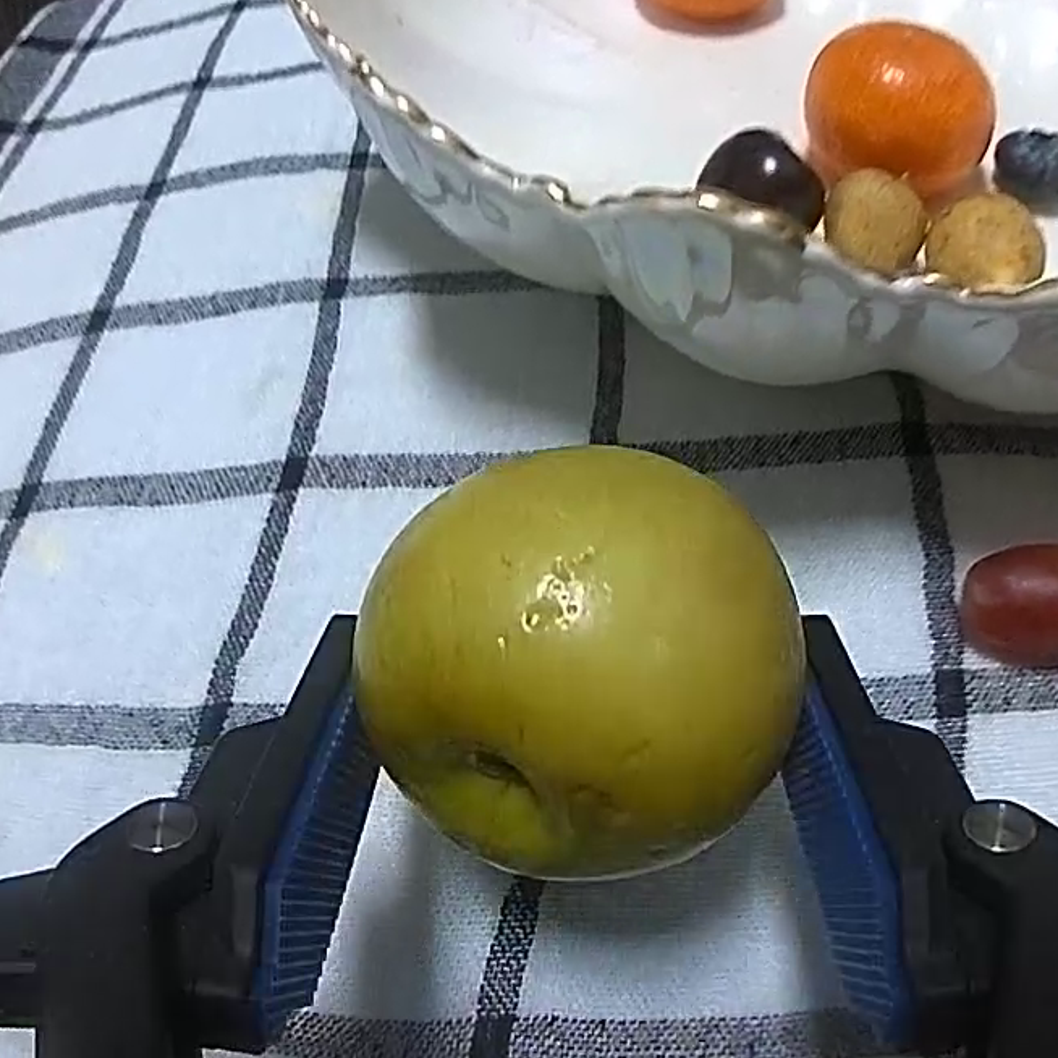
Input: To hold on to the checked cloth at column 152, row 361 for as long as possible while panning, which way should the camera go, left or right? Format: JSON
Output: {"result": "left"}
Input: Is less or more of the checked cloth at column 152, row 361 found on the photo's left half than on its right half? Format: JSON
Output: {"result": "more"}
